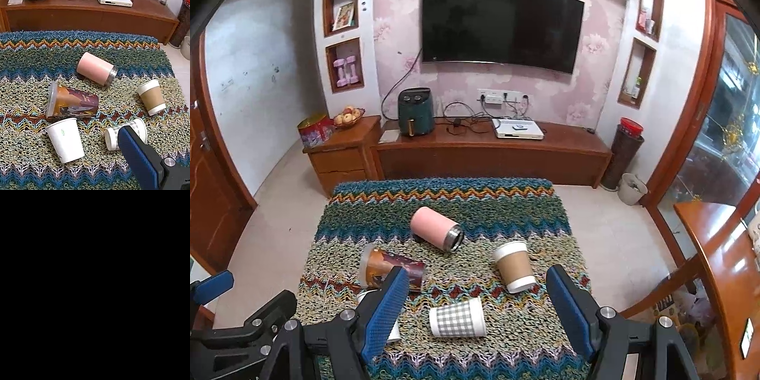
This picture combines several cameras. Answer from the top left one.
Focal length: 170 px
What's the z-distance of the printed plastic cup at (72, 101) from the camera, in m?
0.359
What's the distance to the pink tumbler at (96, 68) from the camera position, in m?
0.437
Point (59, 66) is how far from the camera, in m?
0.480
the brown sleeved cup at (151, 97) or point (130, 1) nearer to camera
brown sleeved cup at (151, 97)
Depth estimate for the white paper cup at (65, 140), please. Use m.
0.321
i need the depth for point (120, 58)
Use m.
0.553
